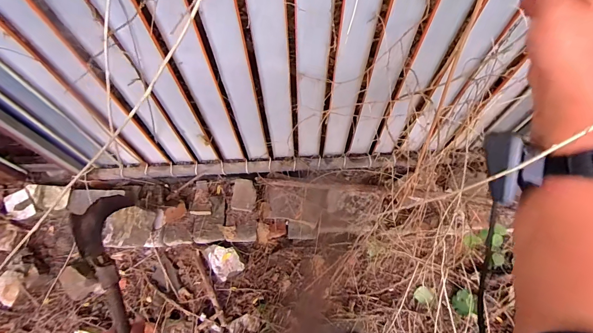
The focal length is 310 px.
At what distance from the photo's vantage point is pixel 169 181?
1332mm

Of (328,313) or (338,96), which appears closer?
(338,96)

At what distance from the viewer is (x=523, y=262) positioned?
304mm

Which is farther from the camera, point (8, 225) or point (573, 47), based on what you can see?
point (8, 225)

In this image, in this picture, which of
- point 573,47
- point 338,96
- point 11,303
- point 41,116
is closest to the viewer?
point 573,47

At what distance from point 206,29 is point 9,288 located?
52.15 inches

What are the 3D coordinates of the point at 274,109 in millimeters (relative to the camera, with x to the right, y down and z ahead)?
(-74, -190, 1043)

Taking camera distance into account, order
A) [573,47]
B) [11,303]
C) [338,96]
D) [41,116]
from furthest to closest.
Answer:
[11,303] > [41,116] > [338,96] > [573,47]

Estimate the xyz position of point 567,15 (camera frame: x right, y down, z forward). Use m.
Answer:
(0.233, -0.130, 0.269)

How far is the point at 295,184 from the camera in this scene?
3.958 feet

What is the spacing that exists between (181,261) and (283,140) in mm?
659

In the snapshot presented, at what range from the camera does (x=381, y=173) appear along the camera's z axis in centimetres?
128.4

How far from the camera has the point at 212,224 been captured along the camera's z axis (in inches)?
49.29

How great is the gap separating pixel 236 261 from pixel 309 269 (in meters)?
0.295

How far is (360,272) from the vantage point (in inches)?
50.65

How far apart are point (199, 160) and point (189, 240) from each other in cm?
32.5

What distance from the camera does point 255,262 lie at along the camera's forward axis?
1.285 metres

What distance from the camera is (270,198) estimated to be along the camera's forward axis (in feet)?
4.175

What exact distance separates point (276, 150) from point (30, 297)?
45.42 inches

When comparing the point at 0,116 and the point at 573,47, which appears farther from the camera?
the point at 0,116

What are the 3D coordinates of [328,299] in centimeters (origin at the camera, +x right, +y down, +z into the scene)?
(13.1, 53.8, 126.7)

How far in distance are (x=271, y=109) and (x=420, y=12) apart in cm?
52.0

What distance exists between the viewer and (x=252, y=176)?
1325 mm
